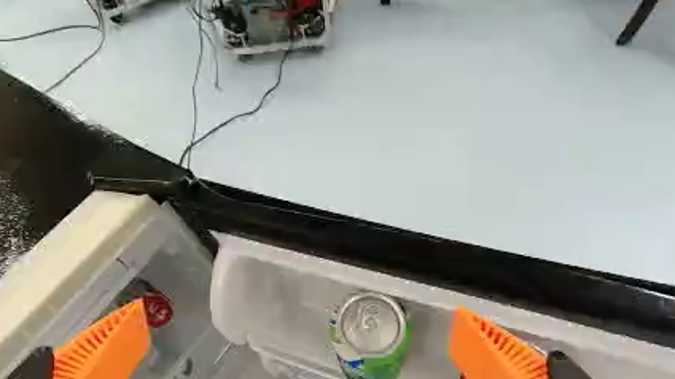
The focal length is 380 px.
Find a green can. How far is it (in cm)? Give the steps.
Location: (368, 324)
Endpoints: (331, 339), (408, 339)
Size in pixels = 408 - 331 = 77 px
Actual size ~ 5.7 cm
Depth = focal length * actual size / size in pixels = 380 * 5.7 / 77 = 28.1 cm
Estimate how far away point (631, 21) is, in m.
1.35
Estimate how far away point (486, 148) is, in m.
1.29
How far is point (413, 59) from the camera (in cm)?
156.6
